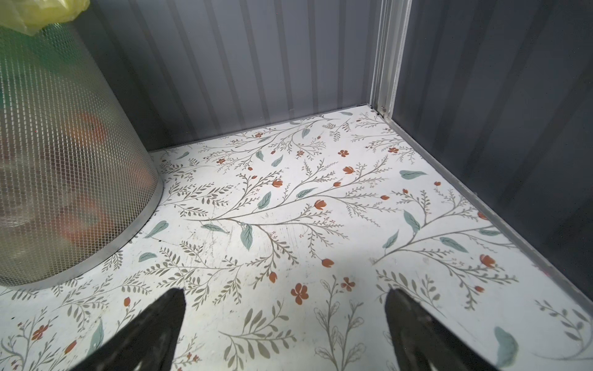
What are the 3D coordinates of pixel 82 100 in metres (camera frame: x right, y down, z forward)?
(-0.212, -0.079, 0.216)

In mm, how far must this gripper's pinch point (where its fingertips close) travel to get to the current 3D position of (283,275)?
123

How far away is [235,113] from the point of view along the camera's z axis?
18.16 inches

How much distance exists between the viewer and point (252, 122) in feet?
1.568

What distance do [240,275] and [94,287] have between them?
17.0 centimetres

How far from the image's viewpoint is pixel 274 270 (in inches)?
8.49

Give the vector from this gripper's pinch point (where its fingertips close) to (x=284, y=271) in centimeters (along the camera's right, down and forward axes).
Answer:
(-0.1, 3.6, 11.9)

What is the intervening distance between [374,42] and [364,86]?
7.7 cm

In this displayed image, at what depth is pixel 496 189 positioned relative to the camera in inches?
10.23

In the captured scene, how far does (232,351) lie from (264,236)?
10.5 cm

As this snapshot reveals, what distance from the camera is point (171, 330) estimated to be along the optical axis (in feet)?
0.273

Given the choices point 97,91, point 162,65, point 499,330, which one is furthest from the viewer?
point 162,65

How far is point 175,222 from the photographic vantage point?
0.934 feet

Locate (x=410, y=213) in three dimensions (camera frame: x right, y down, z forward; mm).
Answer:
(142, 34, 238)

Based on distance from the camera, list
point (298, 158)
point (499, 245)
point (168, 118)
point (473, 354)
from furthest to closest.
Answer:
point (168, 118), point (298, 158), point (499, 245), point (473, 354)

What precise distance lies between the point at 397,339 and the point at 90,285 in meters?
0.312

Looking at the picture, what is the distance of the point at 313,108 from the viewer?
475 millimetres

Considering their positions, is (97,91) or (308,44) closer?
(97,91)

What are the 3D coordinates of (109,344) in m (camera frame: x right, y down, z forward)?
(-0.053, 0.046, 0.062)

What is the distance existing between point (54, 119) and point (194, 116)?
0.272 metres

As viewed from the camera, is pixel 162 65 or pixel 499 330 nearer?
pixel 499 330

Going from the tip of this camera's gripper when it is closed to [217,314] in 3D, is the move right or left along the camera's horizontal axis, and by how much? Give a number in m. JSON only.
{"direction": "left", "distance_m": 0.063}

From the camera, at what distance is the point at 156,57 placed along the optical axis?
1.238 feet

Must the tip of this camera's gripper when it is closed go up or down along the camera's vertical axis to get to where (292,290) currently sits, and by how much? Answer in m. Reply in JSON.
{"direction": "down", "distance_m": 0.048}

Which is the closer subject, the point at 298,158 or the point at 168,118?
the point at 298,158

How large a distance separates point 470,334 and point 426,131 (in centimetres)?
30.2

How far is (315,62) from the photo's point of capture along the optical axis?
418 mm
